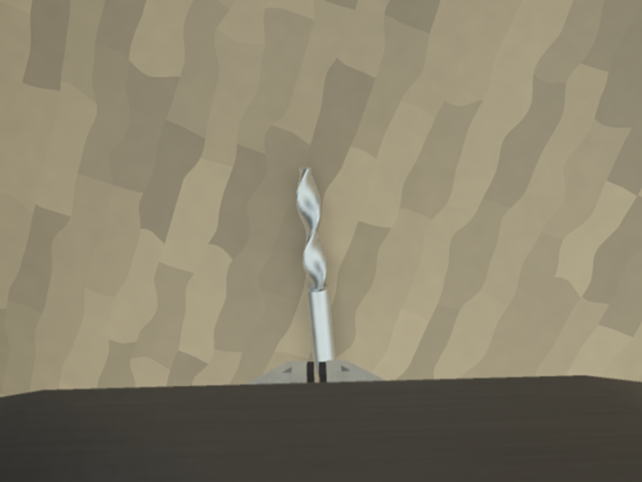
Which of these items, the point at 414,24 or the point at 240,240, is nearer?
the point at 414,24

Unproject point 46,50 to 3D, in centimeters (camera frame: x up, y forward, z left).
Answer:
(7.0, 16.1, 10.0)

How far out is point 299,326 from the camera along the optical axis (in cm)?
18.6

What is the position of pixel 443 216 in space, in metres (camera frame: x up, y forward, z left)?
(0.009, 0.174, -0.049)

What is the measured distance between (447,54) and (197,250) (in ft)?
0.40

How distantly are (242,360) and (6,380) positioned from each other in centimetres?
10.5

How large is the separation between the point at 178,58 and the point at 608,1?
154 millimetres

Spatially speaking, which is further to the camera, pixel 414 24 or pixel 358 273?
pixel 358 273

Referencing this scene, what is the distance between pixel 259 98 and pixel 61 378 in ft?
0.49

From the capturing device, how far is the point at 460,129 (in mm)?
166

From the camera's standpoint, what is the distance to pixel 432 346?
7.40 inches

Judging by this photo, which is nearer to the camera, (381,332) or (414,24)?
(414,24)

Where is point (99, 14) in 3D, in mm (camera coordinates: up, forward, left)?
(81, 158, 80)

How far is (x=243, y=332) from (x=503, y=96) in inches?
5.47

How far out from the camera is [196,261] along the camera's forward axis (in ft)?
0.59

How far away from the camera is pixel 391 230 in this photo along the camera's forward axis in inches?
6.92

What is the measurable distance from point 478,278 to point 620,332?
0.07 meters

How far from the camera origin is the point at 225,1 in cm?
15.6

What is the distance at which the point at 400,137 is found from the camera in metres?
0.17

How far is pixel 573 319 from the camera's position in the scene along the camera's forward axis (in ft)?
0.60

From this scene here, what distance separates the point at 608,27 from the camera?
15.6 cm
